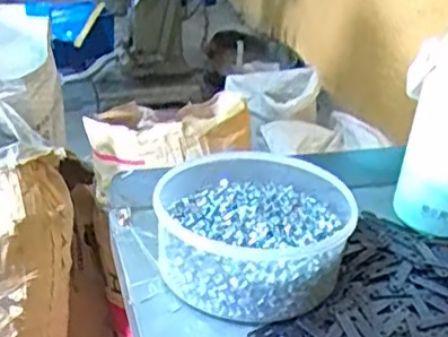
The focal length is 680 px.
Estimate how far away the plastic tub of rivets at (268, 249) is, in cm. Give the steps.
Edge pixels: (154, 211), (359, 212)
True size ≈ 16.6 cm
Size in pixels = √((359 − 154)² + (212 − 211)²) = 205 px
Distance = focal length × true size / size in pixels = 680 × 16.6 / 205 = 55.1 cm
